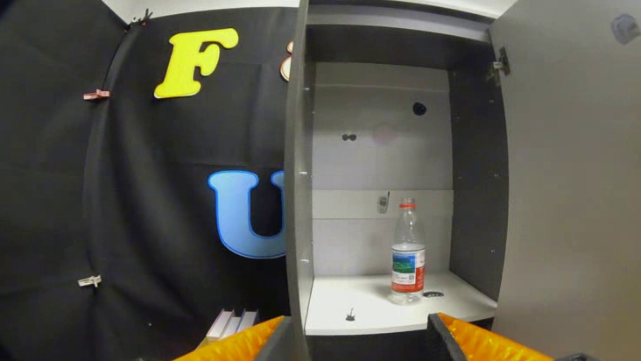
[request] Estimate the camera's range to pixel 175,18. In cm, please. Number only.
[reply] 84.7
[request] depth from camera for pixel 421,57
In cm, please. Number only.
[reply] 59.6
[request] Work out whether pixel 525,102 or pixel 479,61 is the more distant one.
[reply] pixel 479,61
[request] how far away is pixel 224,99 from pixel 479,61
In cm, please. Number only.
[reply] 74.8
